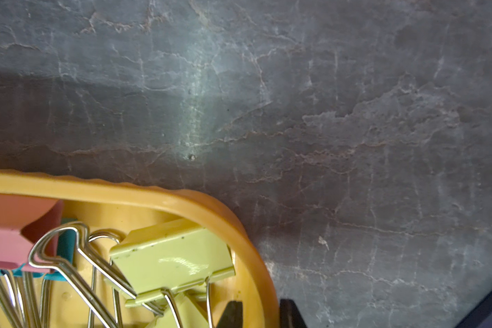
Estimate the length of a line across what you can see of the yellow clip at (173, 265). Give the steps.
Physical size ≈ 3.5 cm
Opposite edges: (160, 223), (181, 291)
Size in the image = √((181 - 160)² + (291 - 223)²) = 71 px
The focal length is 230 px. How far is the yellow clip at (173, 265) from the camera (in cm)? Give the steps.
Depth = focal length · physical size / size in the image = 230 · 3.5 / 71 = 11.3 cm
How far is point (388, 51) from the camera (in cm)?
13.7
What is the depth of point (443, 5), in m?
0.134
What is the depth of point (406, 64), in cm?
13.8
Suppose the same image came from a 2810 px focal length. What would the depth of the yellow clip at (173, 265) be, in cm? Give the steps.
Depth = focal length · physical size / size in the image = 2810 · 3.5 / 71 = 138.5 cm
